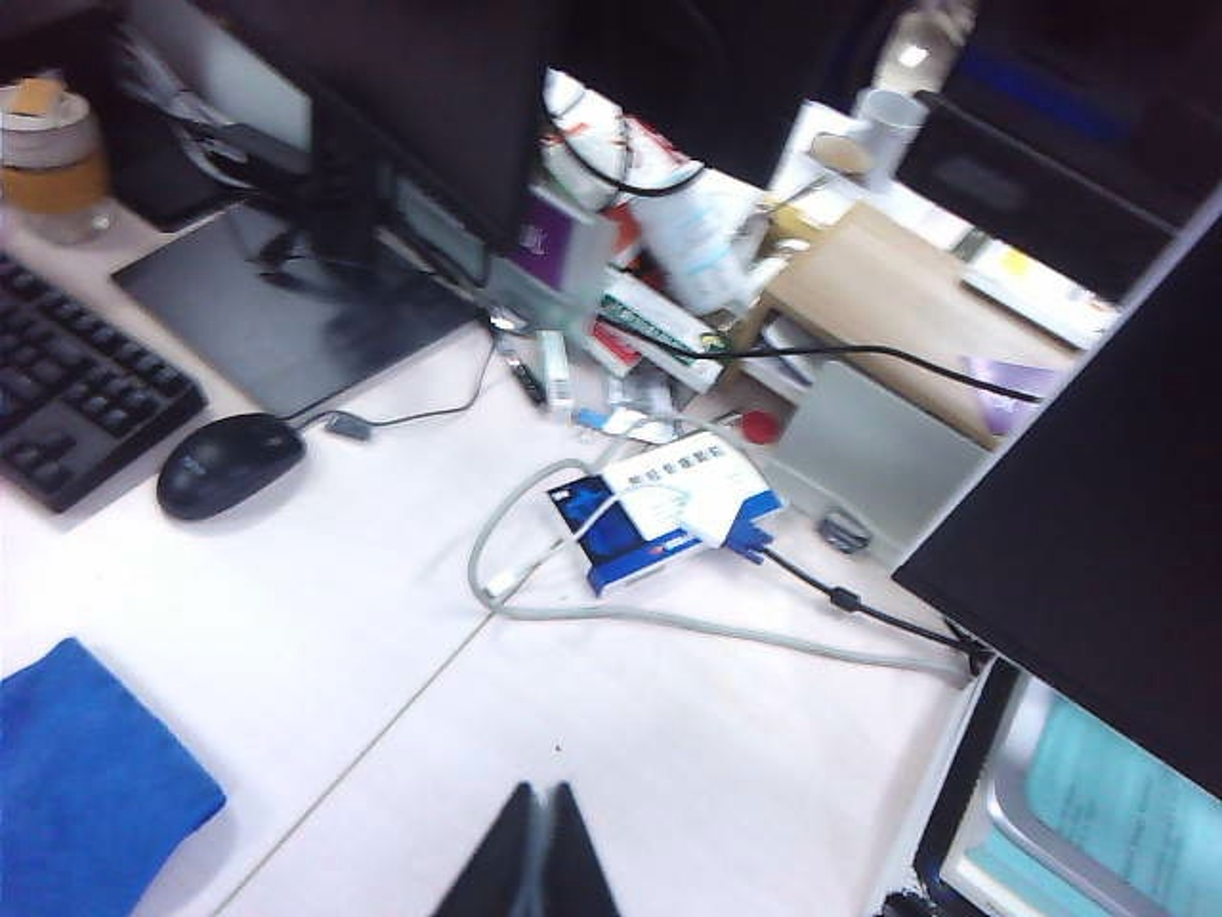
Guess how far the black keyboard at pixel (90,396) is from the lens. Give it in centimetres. 64.6 centimetres
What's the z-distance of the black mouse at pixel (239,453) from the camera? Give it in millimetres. 651 millimetres
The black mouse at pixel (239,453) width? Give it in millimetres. 63 millimetres
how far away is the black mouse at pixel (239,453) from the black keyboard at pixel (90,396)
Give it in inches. 4.6 inches
